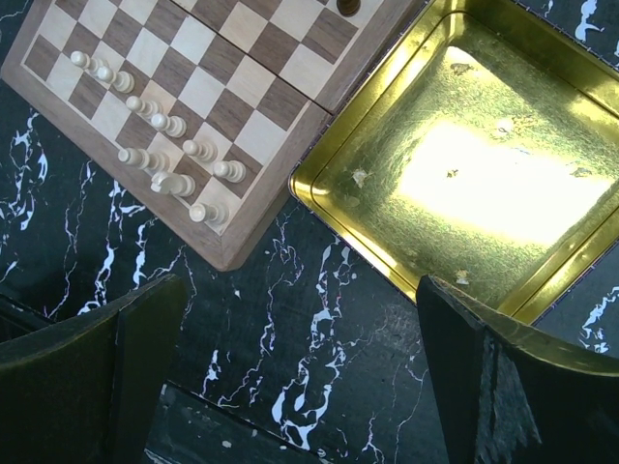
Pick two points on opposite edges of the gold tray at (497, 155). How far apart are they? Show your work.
Actual size ≈ 17.9 cm
Edge pixels: (398, 286), (587, 53)
Size in pixels = √((587 - 398)² + (286 - 53)²) = 300 px
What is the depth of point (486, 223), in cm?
28.5
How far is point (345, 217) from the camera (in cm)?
31.2
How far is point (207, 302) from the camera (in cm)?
35.1
